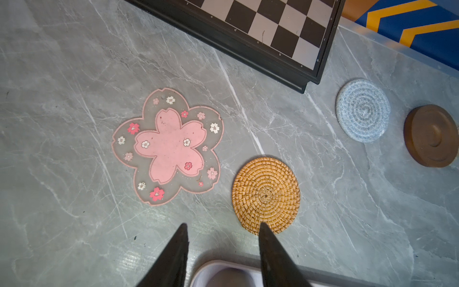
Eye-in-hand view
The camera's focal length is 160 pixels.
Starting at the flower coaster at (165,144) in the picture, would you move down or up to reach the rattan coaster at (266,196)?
down
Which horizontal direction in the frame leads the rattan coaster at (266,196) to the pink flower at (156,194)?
left
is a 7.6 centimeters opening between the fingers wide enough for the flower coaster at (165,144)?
no
